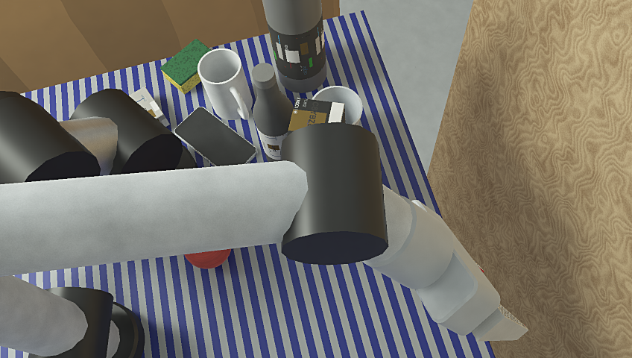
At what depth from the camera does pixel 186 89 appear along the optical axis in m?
0.978

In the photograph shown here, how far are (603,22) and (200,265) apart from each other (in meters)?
0.646

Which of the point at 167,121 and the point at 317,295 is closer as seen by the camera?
the point at 317,295

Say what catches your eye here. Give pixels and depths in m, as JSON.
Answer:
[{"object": "mug", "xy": [229, 90], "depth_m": 0.879}, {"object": "sponge", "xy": [185, 66], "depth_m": 0.971}, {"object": "phone", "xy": [215, 139], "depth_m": 0.931}, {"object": "bottle", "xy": [270, 111], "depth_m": 0.760}]

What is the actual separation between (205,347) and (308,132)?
1.506 feet

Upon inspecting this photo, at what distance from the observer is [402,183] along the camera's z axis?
34.73 inches

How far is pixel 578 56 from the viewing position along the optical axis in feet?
2.613

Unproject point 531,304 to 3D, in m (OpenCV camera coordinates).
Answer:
(0.480, 0.280, 1.218)

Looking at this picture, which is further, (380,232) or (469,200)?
(469,200)

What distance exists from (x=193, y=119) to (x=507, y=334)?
2.049 feet

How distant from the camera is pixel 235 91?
2.846 feet

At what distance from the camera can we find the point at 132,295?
0.833 metres

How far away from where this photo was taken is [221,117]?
3.138ft

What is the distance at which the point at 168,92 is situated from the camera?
39.00 inches

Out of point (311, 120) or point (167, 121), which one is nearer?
point (311, 120)

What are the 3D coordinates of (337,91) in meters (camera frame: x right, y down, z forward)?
(0.034, -0.140, 0.876)

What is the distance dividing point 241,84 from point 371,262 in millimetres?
478

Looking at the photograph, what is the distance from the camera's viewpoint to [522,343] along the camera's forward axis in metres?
1.345
